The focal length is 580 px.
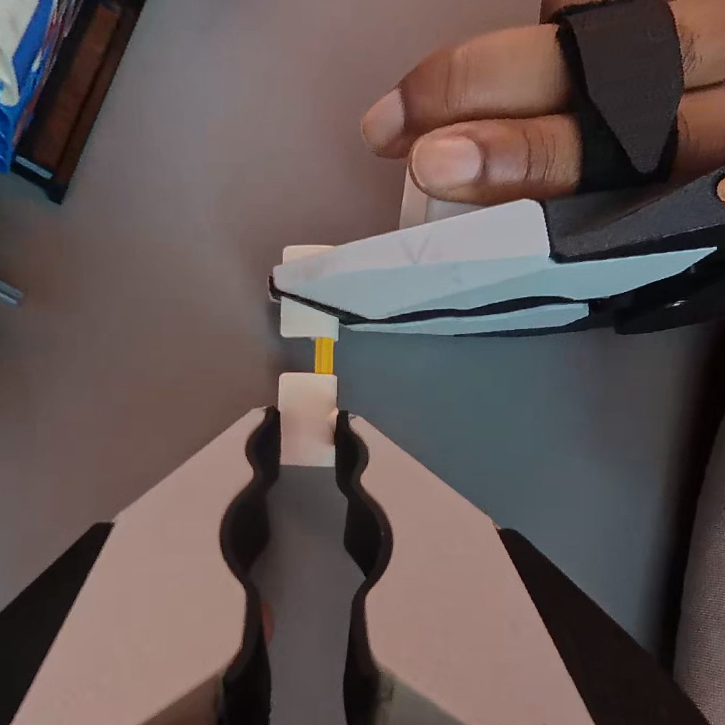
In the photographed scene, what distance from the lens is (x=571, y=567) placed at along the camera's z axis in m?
0.217

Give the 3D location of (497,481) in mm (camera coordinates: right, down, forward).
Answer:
(47, 44, 204)

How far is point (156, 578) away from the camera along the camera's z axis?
7.7cm

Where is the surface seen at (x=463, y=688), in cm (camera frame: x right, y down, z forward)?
(1.2, 3.9, 6.4)

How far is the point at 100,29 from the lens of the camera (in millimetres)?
151

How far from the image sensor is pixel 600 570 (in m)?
0.227

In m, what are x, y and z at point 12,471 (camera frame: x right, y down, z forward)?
(-0.077, 0.024, 0.118)

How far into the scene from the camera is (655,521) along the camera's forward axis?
255 mm

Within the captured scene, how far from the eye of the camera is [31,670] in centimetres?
6.1

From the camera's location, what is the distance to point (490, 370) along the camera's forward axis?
215mm

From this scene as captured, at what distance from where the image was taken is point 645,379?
0.272 meters

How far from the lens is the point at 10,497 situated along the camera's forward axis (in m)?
0.116

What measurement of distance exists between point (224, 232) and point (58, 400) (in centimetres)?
6.5
